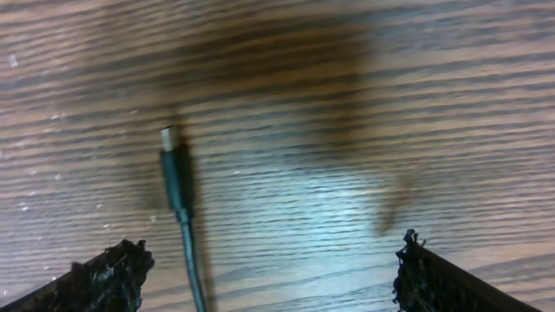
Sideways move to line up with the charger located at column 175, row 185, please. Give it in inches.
1.3 in to the left
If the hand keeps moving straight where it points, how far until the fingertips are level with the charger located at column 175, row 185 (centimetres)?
About 0.9 cm
